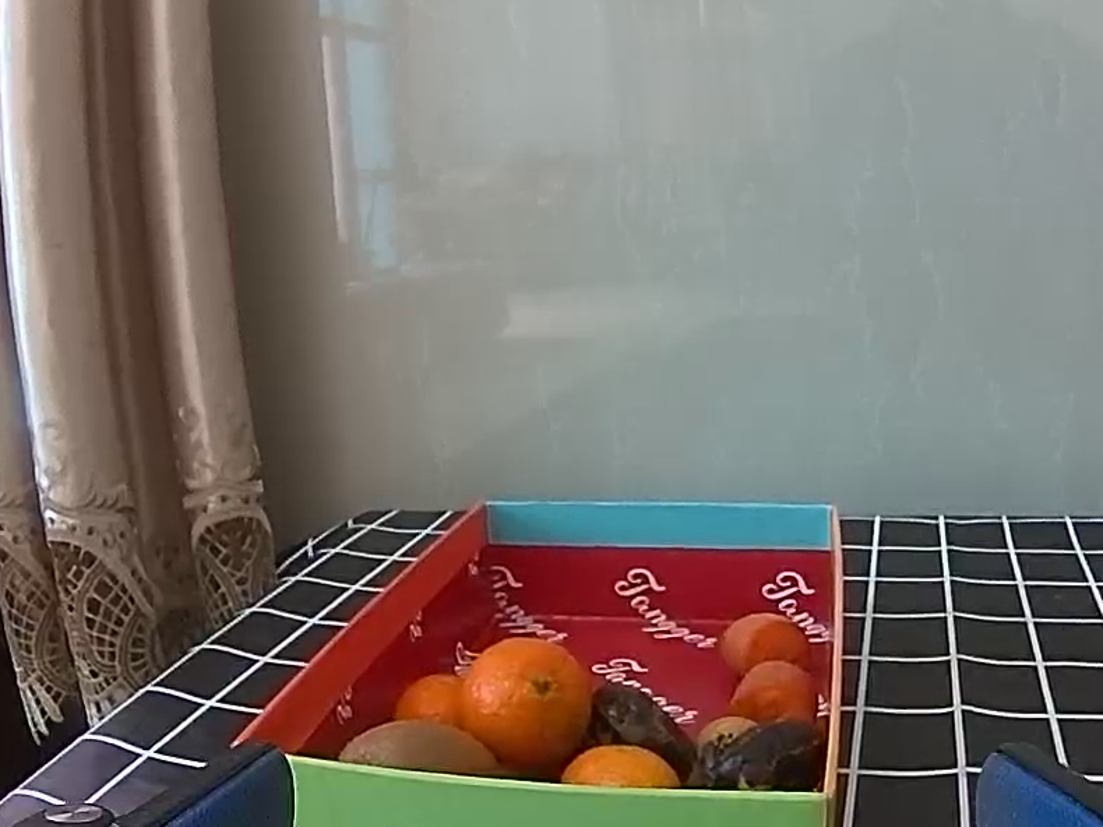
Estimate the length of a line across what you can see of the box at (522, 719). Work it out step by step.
Actual size ≈ 17.6 cm
Edges: (268, 706), (840, 737)
Size in pixels = √((840 − 268)² + (737 − 706)²) = 573 px
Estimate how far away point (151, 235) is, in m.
0.645
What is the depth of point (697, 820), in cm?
24.9
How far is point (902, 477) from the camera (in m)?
0.664
